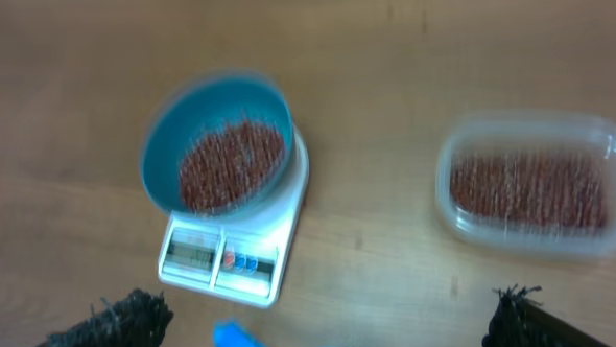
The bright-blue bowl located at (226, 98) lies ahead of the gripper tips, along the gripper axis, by 0.333 metres.
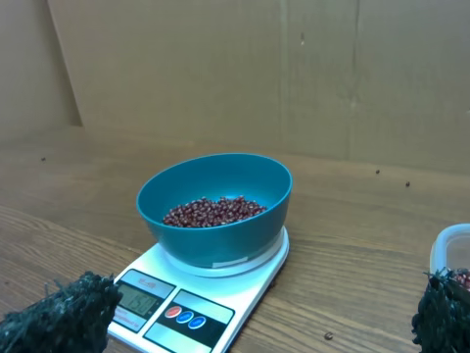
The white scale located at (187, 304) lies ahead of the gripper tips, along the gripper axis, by 0.155 metres.
